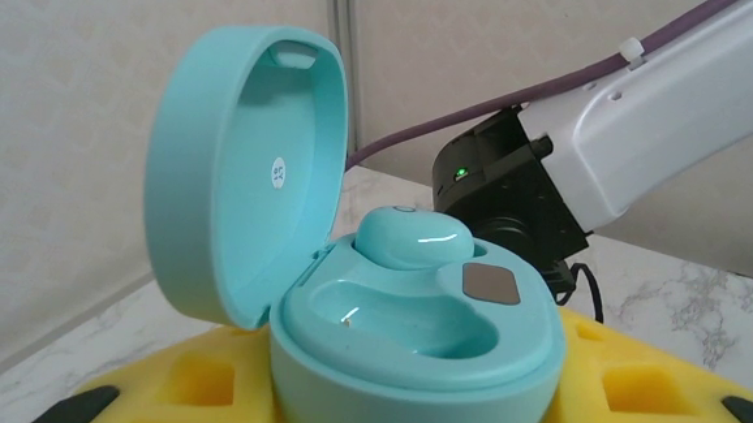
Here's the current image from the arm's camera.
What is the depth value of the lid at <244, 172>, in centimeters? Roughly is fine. ~7 centimeters
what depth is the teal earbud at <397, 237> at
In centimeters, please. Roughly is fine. ~8 centimeters
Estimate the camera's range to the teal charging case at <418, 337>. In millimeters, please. ~68 millimeters
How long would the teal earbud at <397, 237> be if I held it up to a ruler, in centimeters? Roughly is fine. ~2 centimeters
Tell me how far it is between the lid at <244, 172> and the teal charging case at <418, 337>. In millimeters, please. ~35 millimeters
